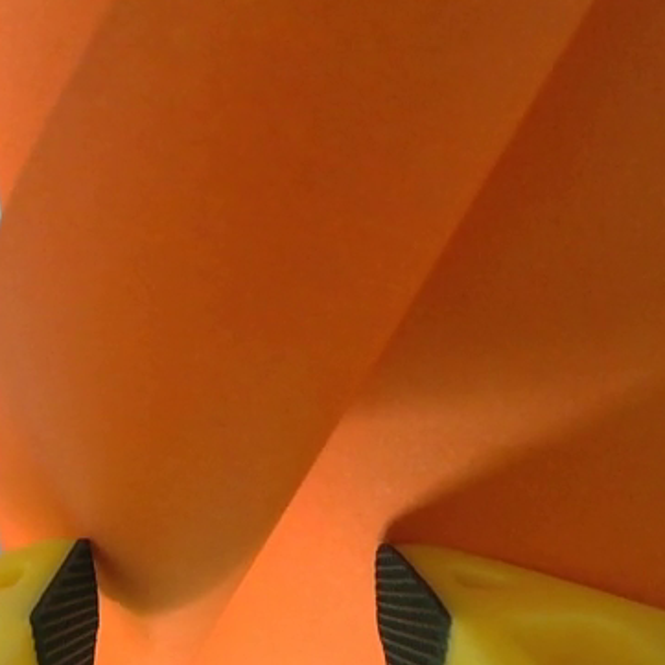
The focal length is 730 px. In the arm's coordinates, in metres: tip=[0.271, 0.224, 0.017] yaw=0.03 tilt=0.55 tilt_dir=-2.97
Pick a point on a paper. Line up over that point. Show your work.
Paper: pixel (349, 225)
Spot straight below the gripper: (257, 552)
Error right in the picture ≈ 0.008 m
Error up in the picture ≈ 0.048 m
Picture right, in the arm's axes = (cos(yaw), sin(yaw)) = (cos(0.03), sin(0.03)) = (1.000, 0.030)
Picture up, in the arm's axes = (-sin(yaw), cos(yaw)) = (-0.030, 1.000)
Move = error right · picture right + error up · picture up = 0.008 · (1.000, 0.030) + 0.048 · (-0.030, 1.000) = (0.007, 0.048) m
New position = tip + move = (0.271, 0.224) + (0.007, 0.048) = (0.278, 0.272) m
Distance to move = √(0.007² + 0.048²) = 0.049 m
Lined up already (within 0.02 m)? 0.049 ≥ 0.02, so no
